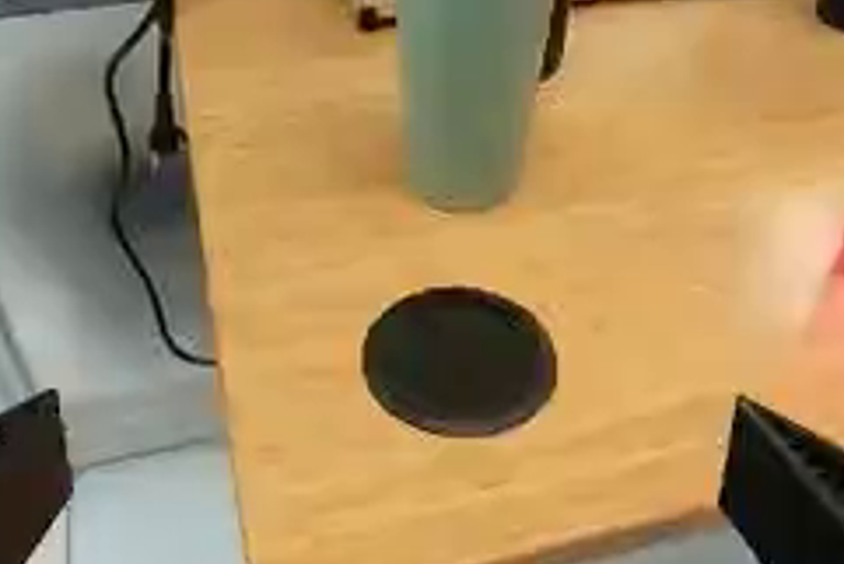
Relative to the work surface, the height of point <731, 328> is 0.0 cm.
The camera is 31.2 cm above the work surface.
